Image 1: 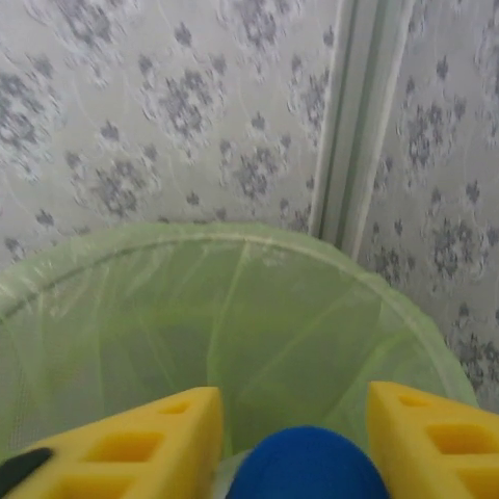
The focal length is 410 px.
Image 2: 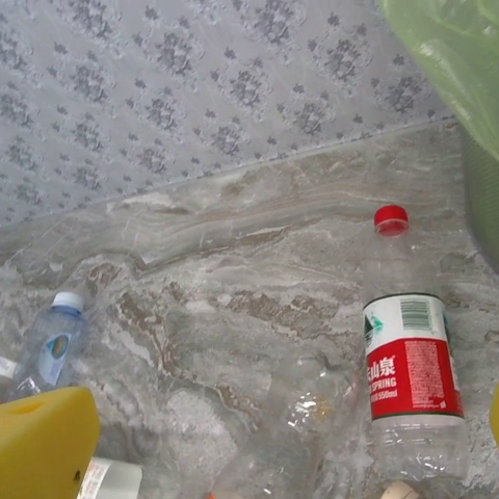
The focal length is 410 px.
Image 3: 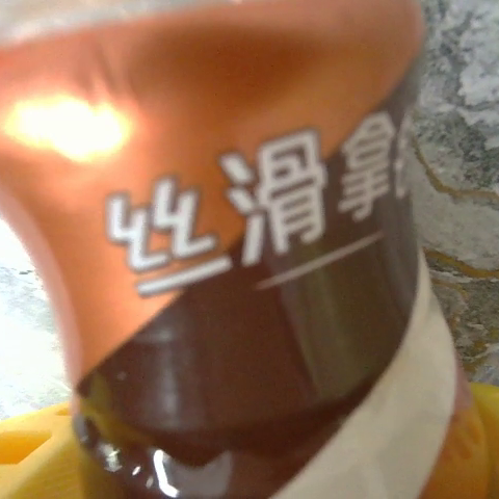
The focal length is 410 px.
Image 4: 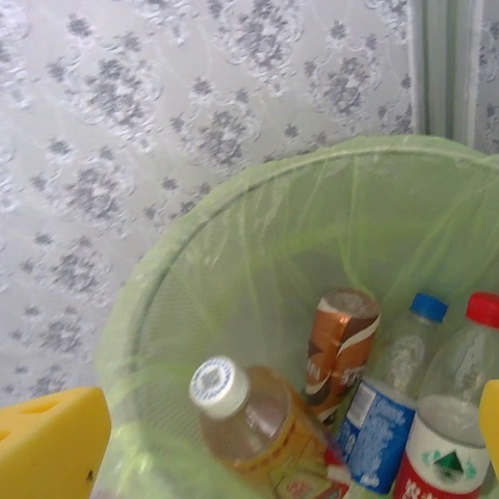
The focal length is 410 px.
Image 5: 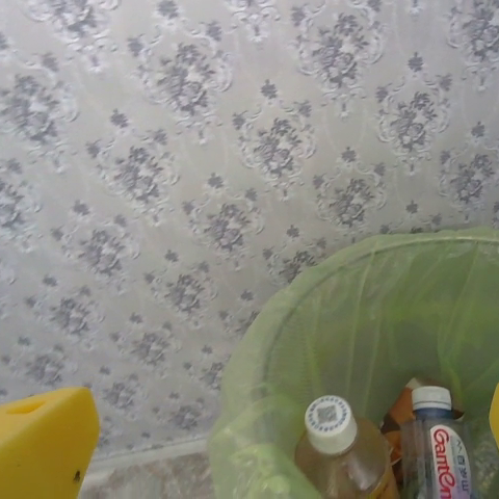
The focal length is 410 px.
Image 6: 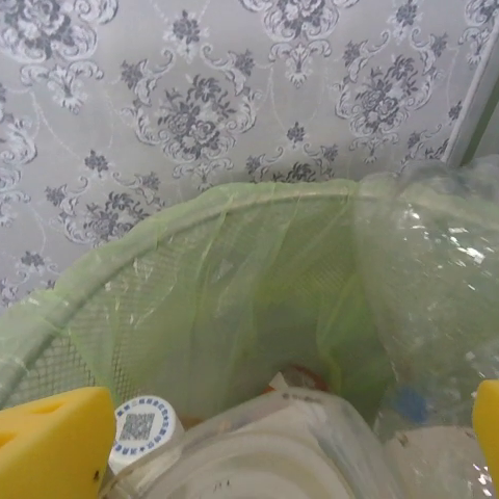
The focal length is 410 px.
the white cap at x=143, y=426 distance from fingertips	10.0 cm
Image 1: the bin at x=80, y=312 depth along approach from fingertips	15.7 cm
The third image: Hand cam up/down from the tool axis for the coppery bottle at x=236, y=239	up
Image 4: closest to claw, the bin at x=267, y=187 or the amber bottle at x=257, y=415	the amber bottle
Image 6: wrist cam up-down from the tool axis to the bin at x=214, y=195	up 1.3 cm
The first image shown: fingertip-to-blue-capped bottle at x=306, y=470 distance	1.8 cm
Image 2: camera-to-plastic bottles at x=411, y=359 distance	29.1 cm
